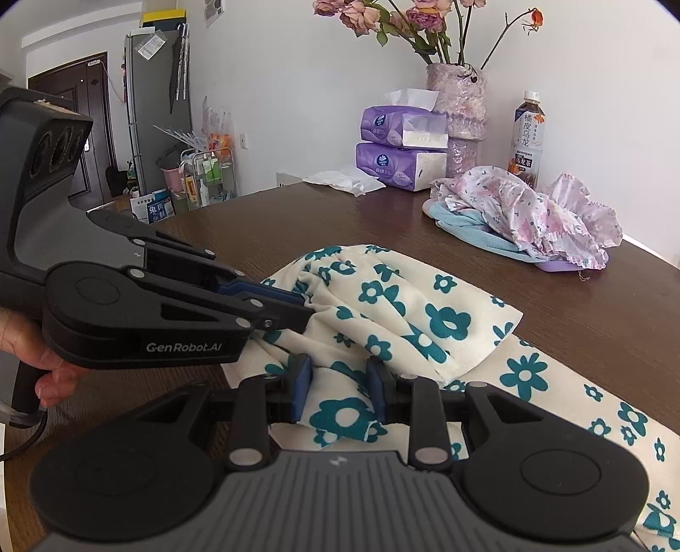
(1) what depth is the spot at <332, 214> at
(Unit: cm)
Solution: approximately 41.2 centimetres
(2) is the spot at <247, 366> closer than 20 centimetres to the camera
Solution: yes
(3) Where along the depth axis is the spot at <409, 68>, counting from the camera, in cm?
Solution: approximately 63.7 centimetres
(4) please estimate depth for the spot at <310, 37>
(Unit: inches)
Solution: approximately 33.2 inches
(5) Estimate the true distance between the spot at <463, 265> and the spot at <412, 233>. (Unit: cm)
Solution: approximately 8.3 centimetres
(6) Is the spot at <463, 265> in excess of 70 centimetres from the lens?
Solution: no
